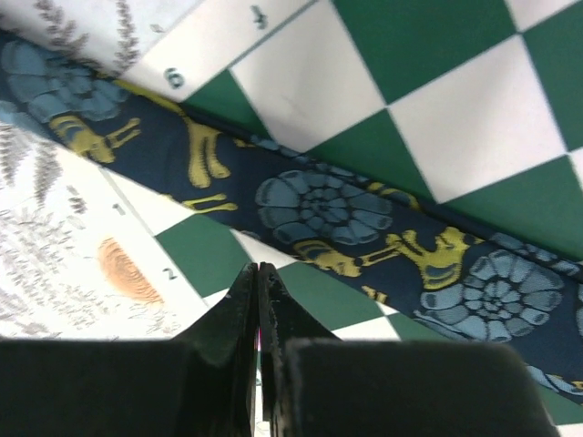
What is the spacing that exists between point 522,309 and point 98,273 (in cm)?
18.5

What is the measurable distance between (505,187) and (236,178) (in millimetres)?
86

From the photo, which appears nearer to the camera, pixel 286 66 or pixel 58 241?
pixel 286 66

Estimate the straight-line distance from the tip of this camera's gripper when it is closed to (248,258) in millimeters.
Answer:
17

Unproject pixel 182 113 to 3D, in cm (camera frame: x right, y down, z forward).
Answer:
(-3.8, -3.7, 13.6)

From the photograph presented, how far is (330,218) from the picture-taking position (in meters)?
0.136

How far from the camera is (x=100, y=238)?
0.183m

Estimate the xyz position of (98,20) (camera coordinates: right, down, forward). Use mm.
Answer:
(-67, -69, 132)

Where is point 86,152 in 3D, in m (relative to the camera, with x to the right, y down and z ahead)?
(-0.077, -0.025, 0.142)

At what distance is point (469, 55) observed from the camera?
11.2 centimetres

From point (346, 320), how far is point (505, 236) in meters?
0.069

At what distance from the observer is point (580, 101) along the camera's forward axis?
0.111 m

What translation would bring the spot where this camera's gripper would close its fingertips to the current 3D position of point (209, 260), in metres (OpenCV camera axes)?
(-0.024, -0.001, 0.023)

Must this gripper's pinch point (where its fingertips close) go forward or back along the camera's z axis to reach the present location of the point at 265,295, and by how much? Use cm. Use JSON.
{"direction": "back", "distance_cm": 3.9}

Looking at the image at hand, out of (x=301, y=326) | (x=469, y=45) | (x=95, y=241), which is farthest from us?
(x=95, y=241)

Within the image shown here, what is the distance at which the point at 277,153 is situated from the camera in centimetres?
13.4

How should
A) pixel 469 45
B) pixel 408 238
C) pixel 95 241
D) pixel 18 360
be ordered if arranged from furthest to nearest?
pixel 95 241
pixel 408 238
pixel 469 45
pixel 18 360

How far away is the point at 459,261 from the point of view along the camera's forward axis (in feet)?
0.432

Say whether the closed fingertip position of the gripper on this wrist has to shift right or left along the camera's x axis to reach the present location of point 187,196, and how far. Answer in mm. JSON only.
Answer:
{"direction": "left", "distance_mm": 26}

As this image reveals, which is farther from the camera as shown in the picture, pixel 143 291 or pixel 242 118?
pixel 143 291

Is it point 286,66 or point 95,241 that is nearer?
point 286,66

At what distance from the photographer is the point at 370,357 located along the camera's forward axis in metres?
0.033

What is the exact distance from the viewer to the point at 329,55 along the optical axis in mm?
120

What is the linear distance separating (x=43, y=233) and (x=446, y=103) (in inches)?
7.57

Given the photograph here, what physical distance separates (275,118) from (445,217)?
0.213 ft

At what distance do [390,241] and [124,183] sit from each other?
11.0cm

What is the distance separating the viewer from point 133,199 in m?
0.166
